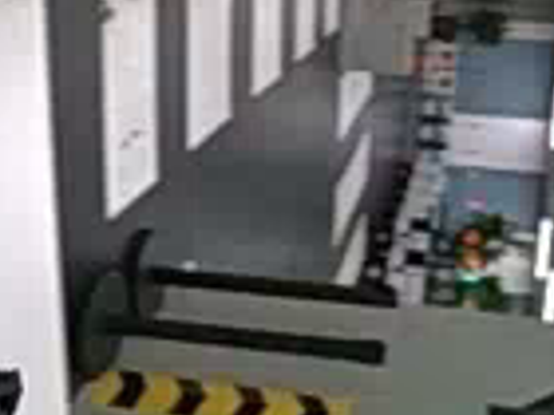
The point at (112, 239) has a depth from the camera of 2.81 meters.
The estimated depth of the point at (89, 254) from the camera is 2.65 meters.
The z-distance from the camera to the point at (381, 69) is 6.81 meters.
